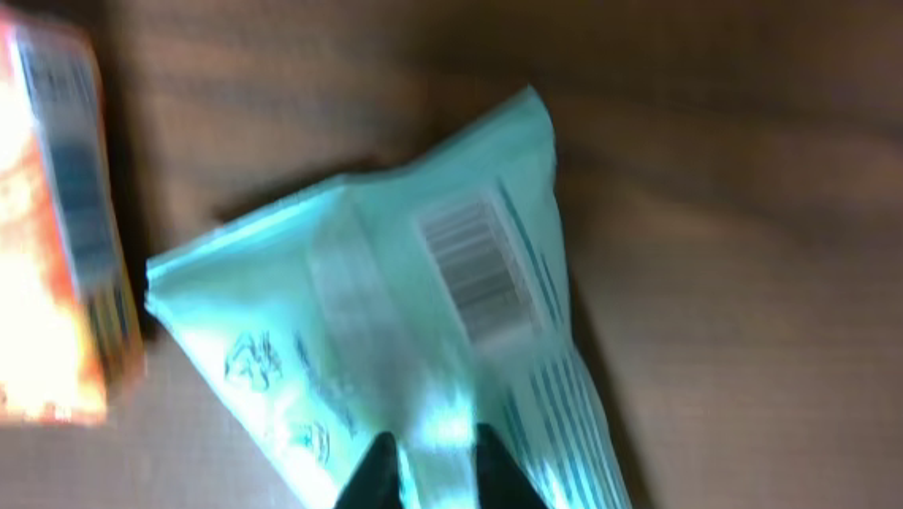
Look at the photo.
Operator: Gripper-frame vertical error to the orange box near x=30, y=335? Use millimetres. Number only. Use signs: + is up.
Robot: 24
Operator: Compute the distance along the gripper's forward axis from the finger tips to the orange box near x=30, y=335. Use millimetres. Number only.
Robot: 9
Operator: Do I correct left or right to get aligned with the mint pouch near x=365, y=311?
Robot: left
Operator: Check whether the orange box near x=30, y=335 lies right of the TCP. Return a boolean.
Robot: False
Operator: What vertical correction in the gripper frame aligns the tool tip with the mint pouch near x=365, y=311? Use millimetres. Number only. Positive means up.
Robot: 23
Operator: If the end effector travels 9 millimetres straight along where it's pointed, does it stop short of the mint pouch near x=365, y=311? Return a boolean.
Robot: True
